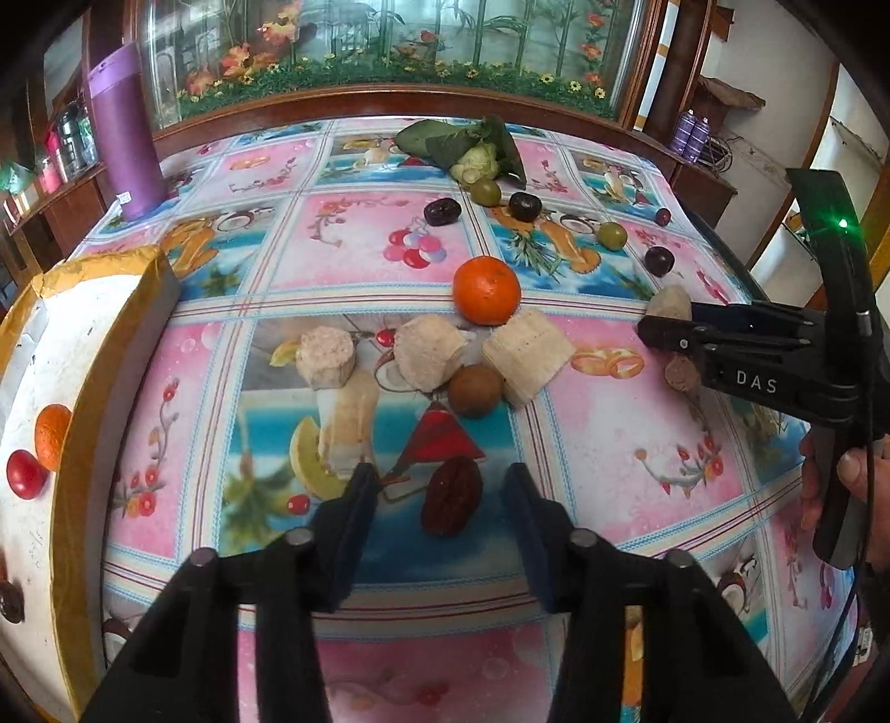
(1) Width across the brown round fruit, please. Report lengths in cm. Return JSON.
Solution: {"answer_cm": 2.3}
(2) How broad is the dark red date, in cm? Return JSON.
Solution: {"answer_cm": 1.9}
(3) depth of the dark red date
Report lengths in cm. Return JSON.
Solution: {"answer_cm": 11.1}
